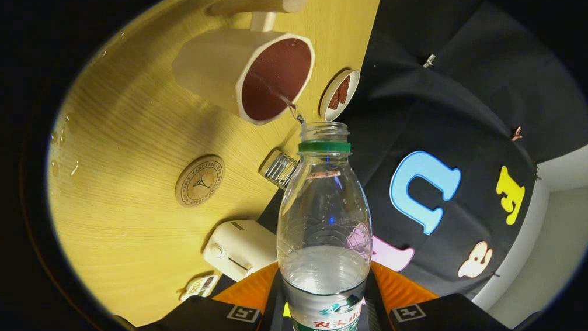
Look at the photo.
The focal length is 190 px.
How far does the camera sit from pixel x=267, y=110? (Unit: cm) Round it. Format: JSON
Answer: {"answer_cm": 15}
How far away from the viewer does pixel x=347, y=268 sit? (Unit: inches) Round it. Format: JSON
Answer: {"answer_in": 3}
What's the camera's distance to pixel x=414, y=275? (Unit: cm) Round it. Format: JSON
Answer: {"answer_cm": 55}
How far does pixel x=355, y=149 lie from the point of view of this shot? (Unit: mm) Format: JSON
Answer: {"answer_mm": 709}
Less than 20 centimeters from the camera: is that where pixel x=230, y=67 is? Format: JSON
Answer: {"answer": true}
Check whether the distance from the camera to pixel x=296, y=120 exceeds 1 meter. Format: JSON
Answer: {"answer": false}
